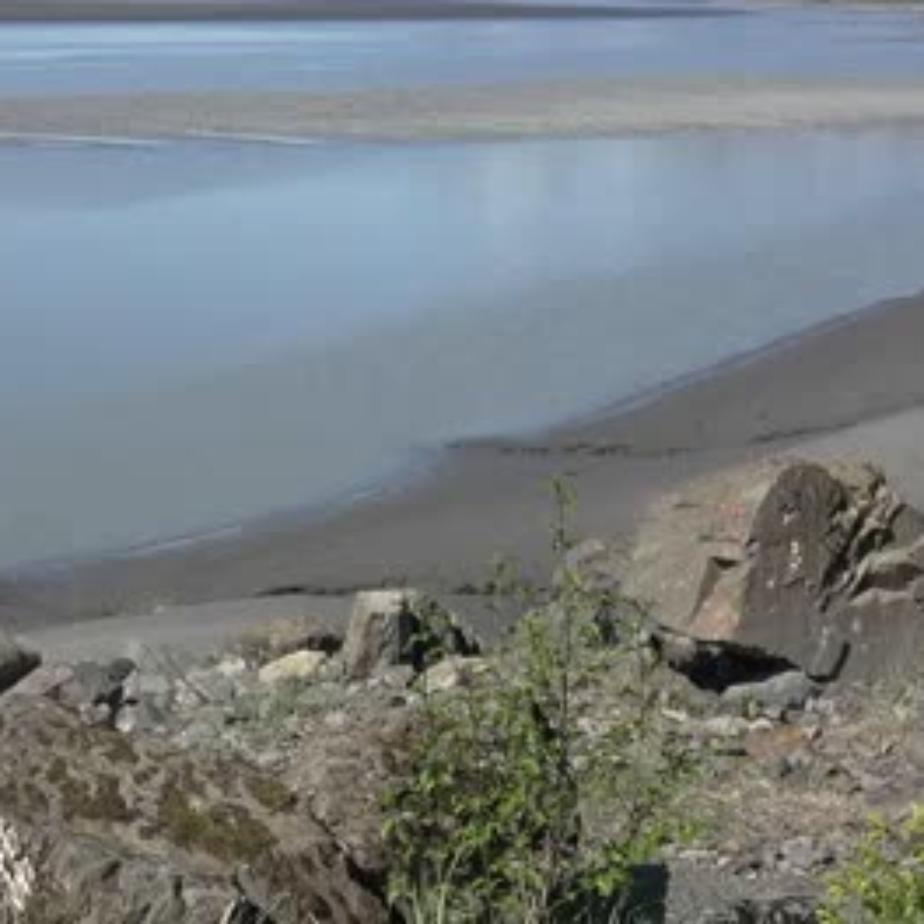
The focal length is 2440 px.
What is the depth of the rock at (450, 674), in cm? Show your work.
Edges: (422, 686), (484, 661)
True size ≈ 25.3 cm
Size in the image = sqrt((484 - 422)^2 + (686 - 661)^2) = 67 px
Distance = focal length * true size / size in the image = 2440 * 25.3 / 67 = 921.4 cm
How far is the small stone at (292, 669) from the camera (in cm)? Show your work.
Edges: (257, 670), (325, 661)
True size ≈ 29.9 cm
Size in the image = sqrt((325 - 257)^2 + (670 - 661)^2) = 69 px
Distance = focal length * true size / size in the image = 2440 * 29.9 / 69 = 1057.3 cm
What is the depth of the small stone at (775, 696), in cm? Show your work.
Edges: (726, 705), (816, 683)
True size ≈ 36.3 cm
Size in the image = sqrt((816 - 726)^2 + (705 - 683)^2) = 93 px
Distance = focal length * true size / size in the image = 2440 * 36.3 / 93 = 952.4 cm
